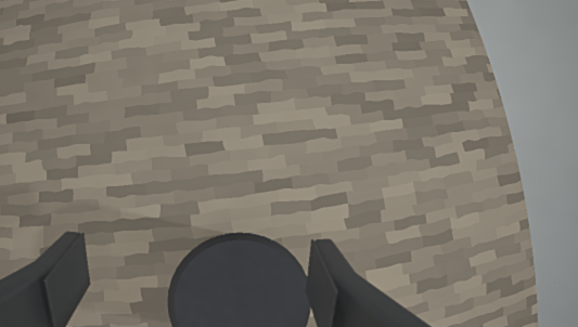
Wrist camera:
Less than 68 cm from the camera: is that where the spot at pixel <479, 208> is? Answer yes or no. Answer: yes
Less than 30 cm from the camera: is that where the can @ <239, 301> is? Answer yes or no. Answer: yes
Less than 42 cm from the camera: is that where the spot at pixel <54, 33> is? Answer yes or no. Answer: yes
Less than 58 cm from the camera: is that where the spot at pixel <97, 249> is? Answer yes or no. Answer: yes
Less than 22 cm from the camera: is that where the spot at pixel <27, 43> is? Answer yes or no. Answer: no
